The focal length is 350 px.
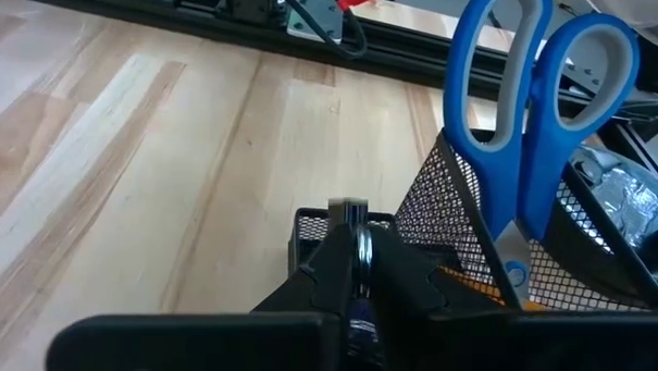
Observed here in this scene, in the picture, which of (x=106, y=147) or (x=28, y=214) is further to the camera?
(x=106, y=147)

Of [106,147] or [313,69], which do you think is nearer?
[106,147]

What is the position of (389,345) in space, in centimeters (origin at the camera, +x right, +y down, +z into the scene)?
(1.4, 3.6, 8.0)

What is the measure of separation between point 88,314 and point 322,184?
0.145m

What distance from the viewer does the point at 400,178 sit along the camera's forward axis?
0.258 m

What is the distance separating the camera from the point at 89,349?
0.109ft

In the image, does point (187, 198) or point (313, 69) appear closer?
point (187, 198)

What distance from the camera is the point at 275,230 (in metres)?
0.210

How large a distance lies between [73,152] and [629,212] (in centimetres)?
36.8

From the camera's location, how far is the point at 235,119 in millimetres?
263

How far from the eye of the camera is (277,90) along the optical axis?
0.965 ft

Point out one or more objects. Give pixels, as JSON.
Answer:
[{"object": "organizer", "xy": [496, 244]}]

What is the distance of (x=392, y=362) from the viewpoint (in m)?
0.080

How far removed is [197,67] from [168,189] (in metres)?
0.129

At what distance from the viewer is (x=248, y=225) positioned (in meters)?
0.208

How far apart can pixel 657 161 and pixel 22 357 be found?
45.3 cm

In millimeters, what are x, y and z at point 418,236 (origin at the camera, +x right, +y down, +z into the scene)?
(40, 23, 160)

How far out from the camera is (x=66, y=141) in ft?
0.721
